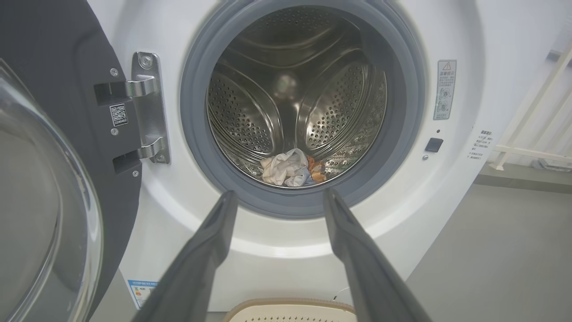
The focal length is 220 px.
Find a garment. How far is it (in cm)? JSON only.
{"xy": [283, 166], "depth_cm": 46.4}
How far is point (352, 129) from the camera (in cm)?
67.5
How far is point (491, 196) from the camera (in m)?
1.120
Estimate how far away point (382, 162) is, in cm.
35.0
